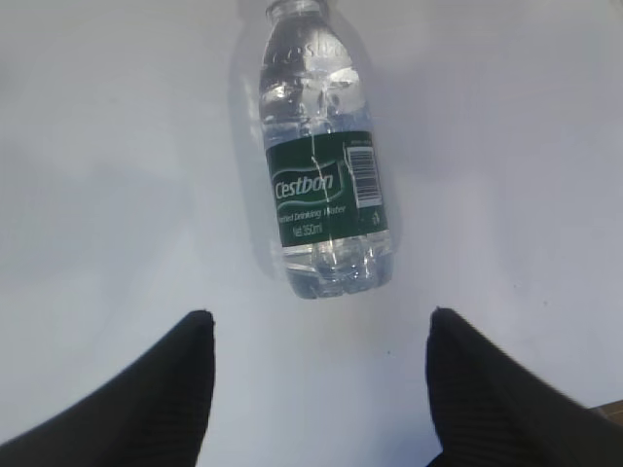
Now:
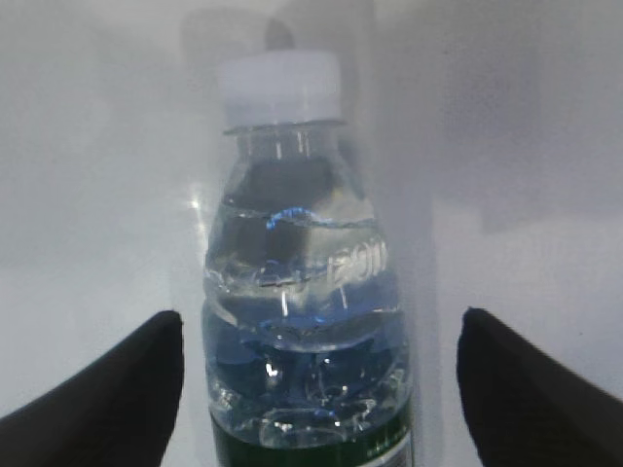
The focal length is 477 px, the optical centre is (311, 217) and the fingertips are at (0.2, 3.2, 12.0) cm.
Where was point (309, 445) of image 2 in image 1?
[324, 132]
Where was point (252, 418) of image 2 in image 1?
[290, 122]
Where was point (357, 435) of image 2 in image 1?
[348, 130]
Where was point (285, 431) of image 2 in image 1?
[311, 128]
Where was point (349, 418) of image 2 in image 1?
[343, 122]
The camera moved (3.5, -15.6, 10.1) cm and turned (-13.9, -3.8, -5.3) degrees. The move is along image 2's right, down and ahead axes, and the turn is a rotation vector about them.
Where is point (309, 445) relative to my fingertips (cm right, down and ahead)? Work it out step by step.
In image 1: (324, 132)
Lens distortion: small
With the camera's turn undone = (324, 132) rotated by (13.9, 3.8, 5.3) degrees = (372, 7)
Parallax in y = 7 - 445 = -438 px
Pixels from centre = 7 - 217 = -210 px
Depth = (focal length * move down - pixels from centre * move ahead) / parallax = (477 * (-15.6) - (-210) * 10.1) / (-438) = (-7441.2 - (-2121)) / (-438) = -5320.2 / (-438) = 12.1 cm
Right of the camera = (x - centre x) * depth / focal length = (309 - 311) * 12.1 / 477 = -0.1 cm
Down from the camera = (y - centre y) * depth / focal length = (445 - 217) * 12.1 / 477 = 5.8 cm
Offset = (right, down, depth) - fingertips = (-0.1, 5.8, 12.1) - (0.2, 3.2, 12.0) = (-0.3, 2.6, 0.1) cm
Would the fingertips close on that exact spot? no
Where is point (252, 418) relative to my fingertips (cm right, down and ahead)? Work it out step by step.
In image 1: (290, 122)
Lens distortion: small
With the camera's turn undone = (290, 122) rotated by (13.9, 3.8, 5.3) degrees = (337, -7)
Parallax in y = -7 - 418 = -425 px
Pixels from centre = -7 - 217 = -224 px
Depth = (focal length * move down - pixels from centre * move ahead) / parallax = (477 * (-15.6) - (-224) * 10.1) / (-425) = (-7441.2 - (-2262.4)) / (-425) = -5178.8 / (-425) = 12.2 cm
Right of the camera = (x - centre x) * depth / focal length = (252 - 311) * 12.2 / 477 = -1.5 cm
Down from the camera = (y - centre y) * depth / focal length = (418 - 217) * 12.2 / 477 = 5.1 cm
Offset = (right, down, depth) - fingertips = (-1.5, 5.1, 12.2) - (0.2, 3.2, 12.0) = (-1.7, 1.9, 0.2) cm
Would the fingertips close on that exact spot? no
